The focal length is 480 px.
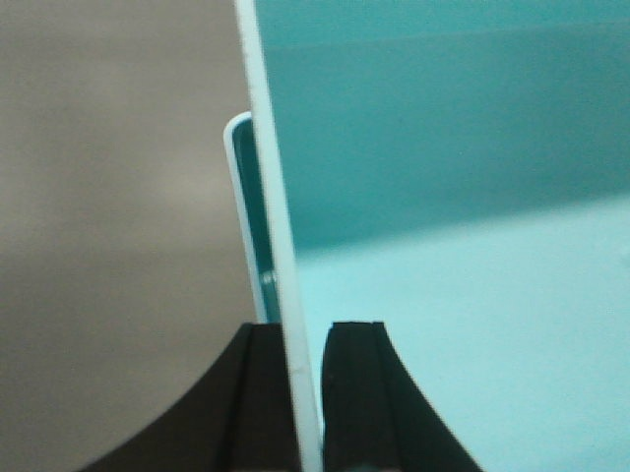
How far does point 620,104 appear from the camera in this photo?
23.3cm

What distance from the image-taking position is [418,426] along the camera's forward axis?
75mm

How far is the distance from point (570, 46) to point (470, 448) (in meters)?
0.189

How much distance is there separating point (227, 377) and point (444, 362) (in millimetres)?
147

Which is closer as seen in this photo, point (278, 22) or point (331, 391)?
point (331, 391)

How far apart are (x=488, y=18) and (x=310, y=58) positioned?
0.082m

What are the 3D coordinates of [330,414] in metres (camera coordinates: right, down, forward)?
(0.004, 0.031, 0.076)

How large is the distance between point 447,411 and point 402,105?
5.23 inches

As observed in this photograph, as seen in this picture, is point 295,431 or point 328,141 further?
point 328,141

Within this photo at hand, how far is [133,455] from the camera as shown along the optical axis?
2.62 inches

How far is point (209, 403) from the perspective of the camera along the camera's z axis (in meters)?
0.079

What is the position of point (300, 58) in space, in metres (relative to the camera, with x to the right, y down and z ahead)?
(-0.001, -0.069, 0.214)

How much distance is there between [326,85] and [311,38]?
0.80 inches

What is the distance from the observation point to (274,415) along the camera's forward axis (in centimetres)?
7.9

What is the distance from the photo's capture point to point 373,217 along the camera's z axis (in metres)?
0.218

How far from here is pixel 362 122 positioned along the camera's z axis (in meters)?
0.214

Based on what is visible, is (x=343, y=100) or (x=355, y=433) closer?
(x=355, y=433)

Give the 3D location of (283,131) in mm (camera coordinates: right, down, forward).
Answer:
(-8, -37, 217)

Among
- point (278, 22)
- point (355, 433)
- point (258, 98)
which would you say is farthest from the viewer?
point (278, 22)

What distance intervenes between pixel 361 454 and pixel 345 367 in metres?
0.021

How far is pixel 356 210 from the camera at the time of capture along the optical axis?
0.219 meters

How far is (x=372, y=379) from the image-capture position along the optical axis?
0.085 meters

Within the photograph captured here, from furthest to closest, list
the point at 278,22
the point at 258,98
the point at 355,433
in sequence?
the point at 278,22 > the point at 258,98 > the point at 355,433
